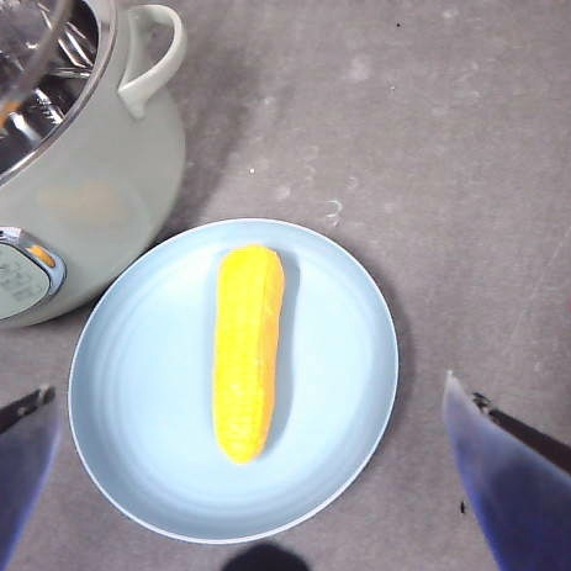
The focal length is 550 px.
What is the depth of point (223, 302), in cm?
33.1
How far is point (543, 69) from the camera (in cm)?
40.4
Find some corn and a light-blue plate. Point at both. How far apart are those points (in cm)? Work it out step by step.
Corn: pixel (250, 286), depth: about 33.0 cm
Light-blue plate: pixel (248, 500), depth: about 30.7 cm
Gap across the image: about 11.8 cm
Depth gap = 33.0 - 30.7 = 2.3 cm
Total distance = sqrt(gap across the image^2 + depth gap^2) = sqrt(11.8^2 + 2.3^2) = 12.0 cm
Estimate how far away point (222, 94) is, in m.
0.47
